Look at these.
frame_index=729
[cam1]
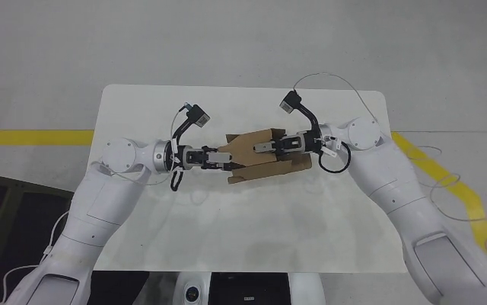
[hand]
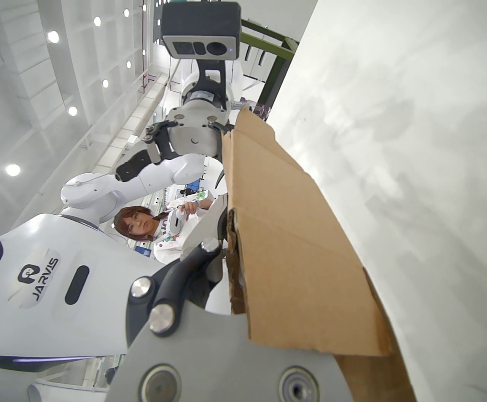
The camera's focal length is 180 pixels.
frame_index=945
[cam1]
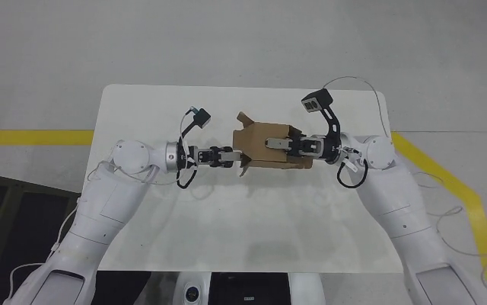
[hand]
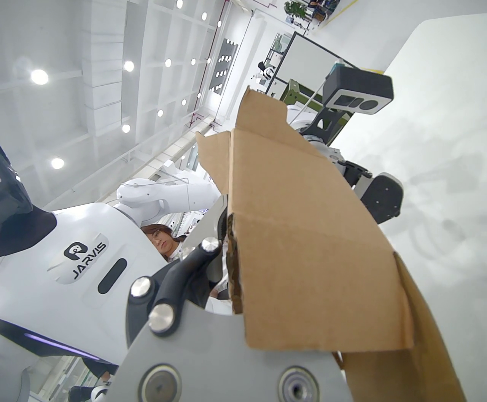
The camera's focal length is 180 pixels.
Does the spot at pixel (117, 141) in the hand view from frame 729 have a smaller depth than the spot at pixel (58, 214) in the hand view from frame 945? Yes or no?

No.

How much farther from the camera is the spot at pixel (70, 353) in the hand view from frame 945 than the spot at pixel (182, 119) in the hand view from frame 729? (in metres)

0.069 m.

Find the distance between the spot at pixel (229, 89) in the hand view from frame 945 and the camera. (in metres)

6.145 m.

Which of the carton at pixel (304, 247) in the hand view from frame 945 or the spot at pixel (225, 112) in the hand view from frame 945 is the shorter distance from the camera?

The carton at pixel (304, 247) in the hand view from frame 945.

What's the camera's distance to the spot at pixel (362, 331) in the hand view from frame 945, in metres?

0.057 m.

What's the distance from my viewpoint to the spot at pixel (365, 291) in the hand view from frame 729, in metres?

0.077 m.

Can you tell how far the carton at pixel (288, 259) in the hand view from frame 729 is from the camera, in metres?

0.071 m.

